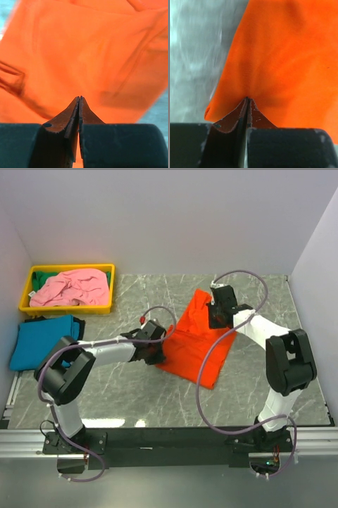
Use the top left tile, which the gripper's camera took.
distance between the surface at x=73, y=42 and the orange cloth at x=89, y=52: 2.6 cm.
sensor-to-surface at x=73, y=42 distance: 19.2 cm.
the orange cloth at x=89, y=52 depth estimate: 19.4 cm.
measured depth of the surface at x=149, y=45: 18.7 cm.
